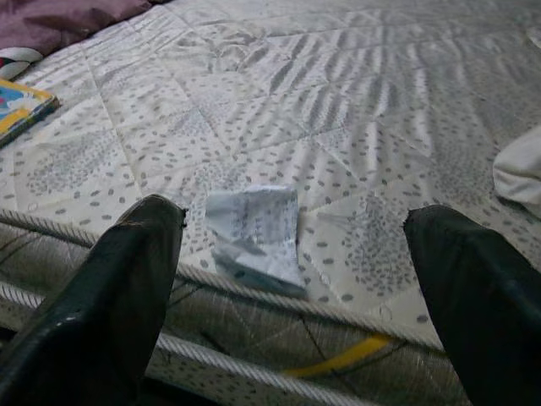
At what distance from the camera does the spot at (444, 218) appear?
[a] 14 centimeters [b] 24 centimeters [c] 40 centimeters [d] 9 centimeters
=> d
From the camera's point of view, which is nearer: the spot at (384, 269) or the spot at (136, 195)?
[a] the spot at (136, 195) [b] the spot at (384, 269)
=> b
What's the distance from my viewpoint to the spot at (42, 139)?
[a] 8 centimeters [b] 17 centimeters [c] 4 centimeters [d] 37 centimeters
=> d
How far does the camera sit from the spot at (322, 24)?
[a] 144 centimeters [b] 69 centimeters [c] 301 centimeters
=> b
Could you estimate how far the spot at (265, 131) is from the camera?
[a] 40 centimeters [b] 69 centimeters
=> a
If I drew a straight line from the spot at (136, 195) to the spot at (265, 131), how long would it be?
[a] 53 centimeters [b] 24 centimeters [c] 16 centimeters [d] 36 centimeters
=> c
The spot at (91, 75) is how far from the camera?
[a] 26 centimeters [b] 48 centimeters
=> b
Report the point-to-point distance between the spot at (384, 269) and the spot at (444, 218).
[a] 6 centimeters [b] 11 centimeters [c] 20 centimeters
=> c
